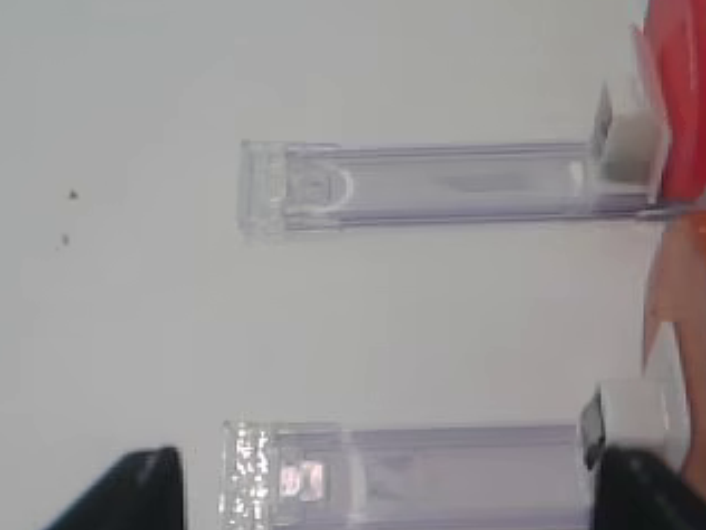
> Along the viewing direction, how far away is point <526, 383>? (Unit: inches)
13.6in
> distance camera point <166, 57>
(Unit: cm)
43.6cm
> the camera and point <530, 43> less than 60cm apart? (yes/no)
yes
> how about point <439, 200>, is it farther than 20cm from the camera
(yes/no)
yes
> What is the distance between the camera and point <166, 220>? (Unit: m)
0.390m
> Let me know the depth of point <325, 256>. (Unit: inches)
14.9in
